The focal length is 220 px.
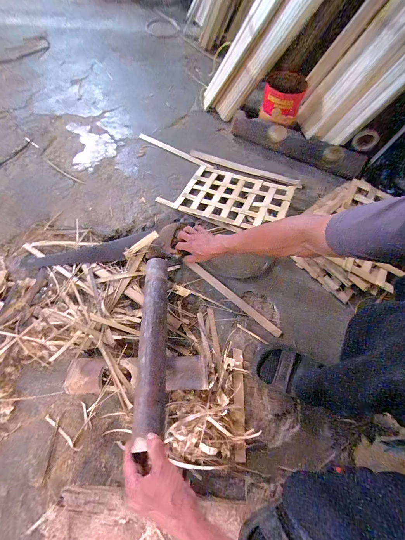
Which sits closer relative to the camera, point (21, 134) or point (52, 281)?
point (52, 281)

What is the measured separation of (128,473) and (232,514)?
22.9 cm

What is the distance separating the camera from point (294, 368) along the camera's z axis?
1.814ft

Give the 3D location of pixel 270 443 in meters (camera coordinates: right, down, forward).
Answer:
(0.150, 0.383, 0.497)

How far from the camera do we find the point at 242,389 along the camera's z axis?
52.6cm

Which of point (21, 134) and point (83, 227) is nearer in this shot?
point (83, 227)

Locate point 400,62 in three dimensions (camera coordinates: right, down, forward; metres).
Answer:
(0.542, -0.568, 0.615)

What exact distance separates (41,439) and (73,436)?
0.213 feet

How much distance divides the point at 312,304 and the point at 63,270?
0.710 metres

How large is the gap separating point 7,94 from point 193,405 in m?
1.394

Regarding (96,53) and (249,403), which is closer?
(249,403)

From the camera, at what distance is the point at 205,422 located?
47.4cm

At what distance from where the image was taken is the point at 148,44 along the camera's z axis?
1039 mm

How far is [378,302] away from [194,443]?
0.573m

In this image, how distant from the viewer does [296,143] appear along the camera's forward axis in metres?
0.800

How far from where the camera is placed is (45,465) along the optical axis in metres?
0.461

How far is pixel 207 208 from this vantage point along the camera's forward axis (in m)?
0.727

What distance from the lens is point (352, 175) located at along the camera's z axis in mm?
816

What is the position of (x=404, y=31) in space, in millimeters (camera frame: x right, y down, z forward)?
(524, -619, 582)

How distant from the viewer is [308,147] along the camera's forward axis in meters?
0.800

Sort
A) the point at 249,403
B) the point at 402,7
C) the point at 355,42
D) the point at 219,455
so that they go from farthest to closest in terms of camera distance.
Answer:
the point at 355,42, the point at 402,7, the point at 249,403, the point at 219,455

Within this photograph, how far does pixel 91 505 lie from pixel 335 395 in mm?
546

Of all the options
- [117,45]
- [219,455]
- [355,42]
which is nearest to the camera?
[219,455]
